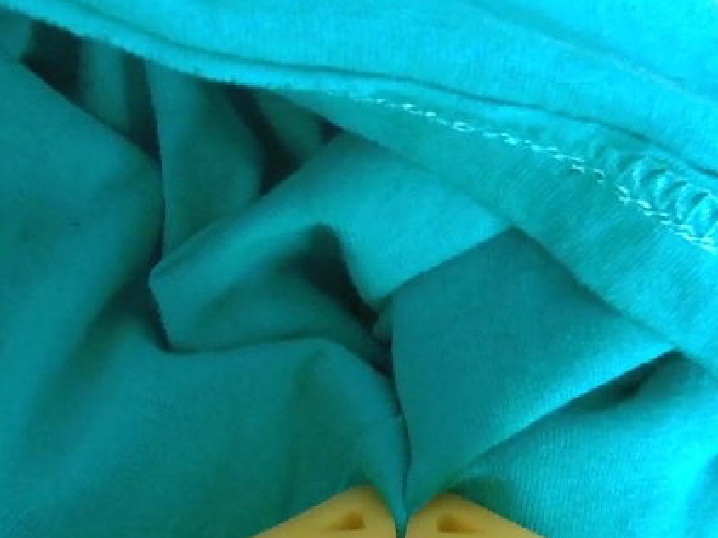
Work out how far the point at (509, 215) is from the camera's viewpoint. -> 8.9 cm
What depth would a depth sensor at the camera report for the t-shirt seen at (118, 344)? -> 11.3 cm
5 cm — is the point at (337, 50) closer than that to the camera? (Y/N) -> N
Camera-to-point at (667, 537) range? -> 8.2 cm
What's the distance from my viewpoint to the point at (182, 433)? -> 10.6 cm
